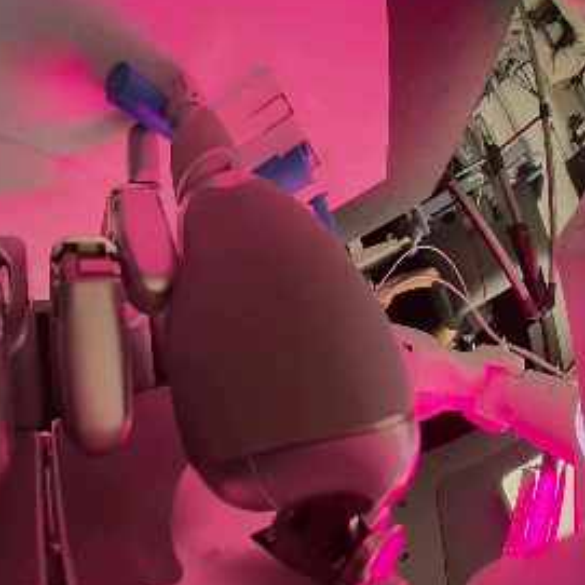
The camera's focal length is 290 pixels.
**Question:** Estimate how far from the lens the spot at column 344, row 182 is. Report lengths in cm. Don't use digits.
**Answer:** thirty-one centimetres

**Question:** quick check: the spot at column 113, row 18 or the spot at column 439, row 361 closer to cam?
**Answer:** the spot at column 113, row 18

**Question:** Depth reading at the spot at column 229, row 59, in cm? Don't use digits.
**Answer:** eleven centimetres

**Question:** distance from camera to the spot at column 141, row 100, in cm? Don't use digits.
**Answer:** nine centimetres

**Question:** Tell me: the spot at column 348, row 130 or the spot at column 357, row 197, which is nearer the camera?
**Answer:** the spot at column 348, row 130

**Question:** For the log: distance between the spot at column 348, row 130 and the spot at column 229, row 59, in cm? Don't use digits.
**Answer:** thirteen centimetres

